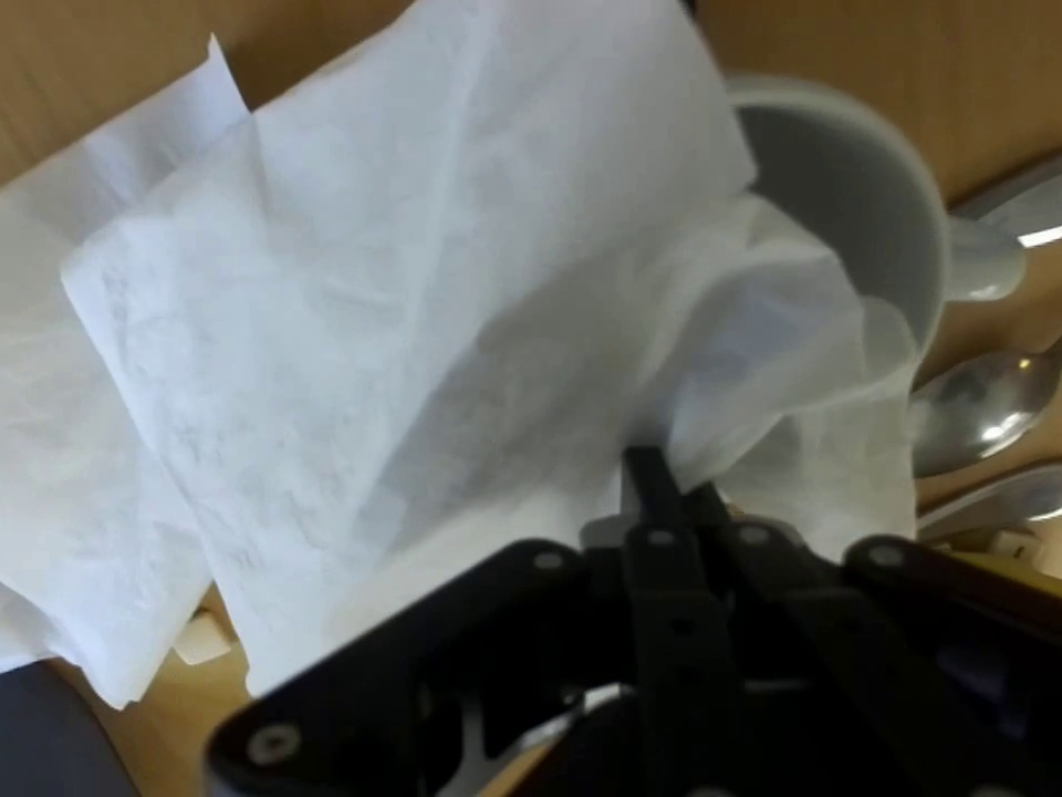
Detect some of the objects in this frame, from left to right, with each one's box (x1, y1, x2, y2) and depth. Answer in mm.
small beige block: [173, 611, 232, 665]; 304 mm
small beige block: [988, 529, 1043, 563]; 306 mm

